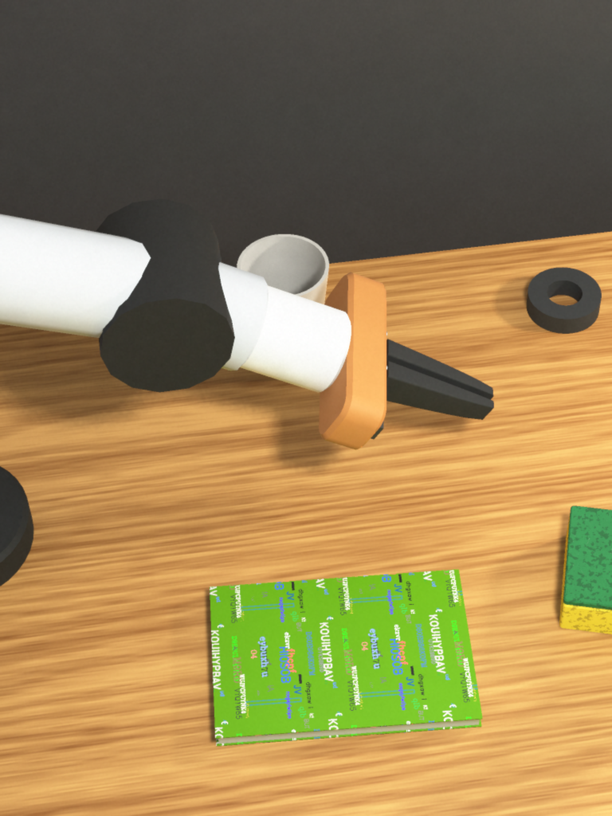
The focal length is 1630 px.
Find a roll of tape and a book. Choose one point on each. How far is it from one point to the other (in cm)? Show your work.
Roll of tape: at (563, 314), depth ≈ 145.6 cm
Book: at (342, 658), depth ≈ 123.5 cm
Difference across the image ≈ 34.0 cm
Depth difference = 145.6 - 123.5 = 22.1 cm
Total distance = √(difference across the image² + depth difference²) = √(34.0² + 22.1²) = 40.6 cm
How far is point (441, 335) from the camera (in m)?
1.47
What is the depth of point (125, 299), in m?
1.15
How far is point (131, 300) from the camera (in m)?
1.15
